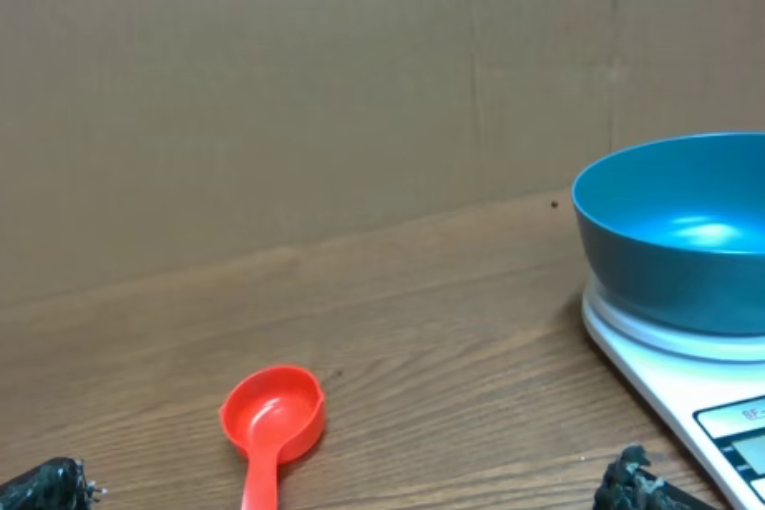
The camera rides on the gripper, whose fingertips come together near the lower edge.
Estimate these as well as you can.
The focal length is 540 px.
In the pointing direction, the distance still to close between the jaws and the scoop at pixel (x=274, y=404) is 222 millimetres.
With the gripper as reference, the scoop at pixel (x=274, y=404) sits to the left.
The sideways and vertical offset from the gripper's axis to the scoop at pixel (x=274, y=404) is 52 millimetres to the left and 150 millimetres down.
